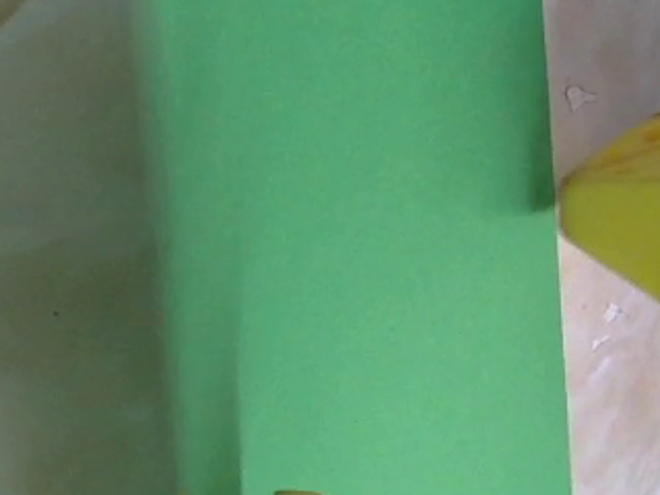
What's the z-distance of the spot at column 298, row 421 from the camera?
15.9 centimeters or so.
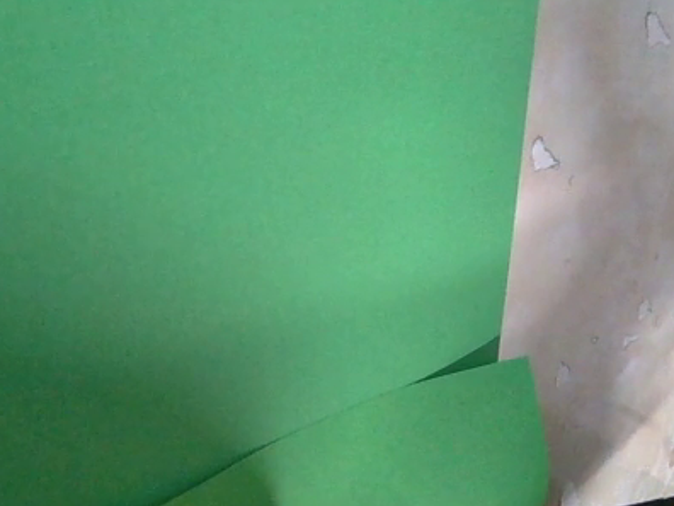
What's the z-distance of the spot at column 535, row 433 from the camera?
13.9 centimeters or so.
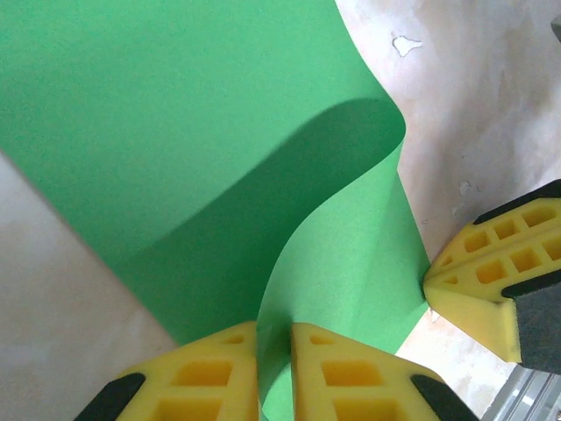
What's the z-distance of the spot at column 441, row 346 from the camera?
16.9 centimeters or so.
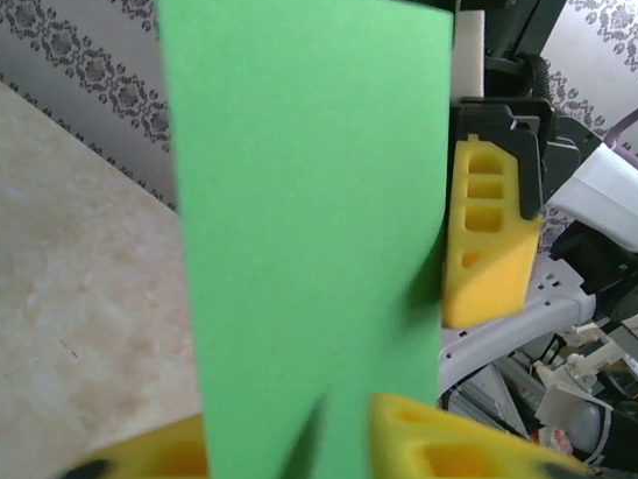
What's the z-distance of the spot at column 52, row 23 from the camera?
68.2 centimeters or so.
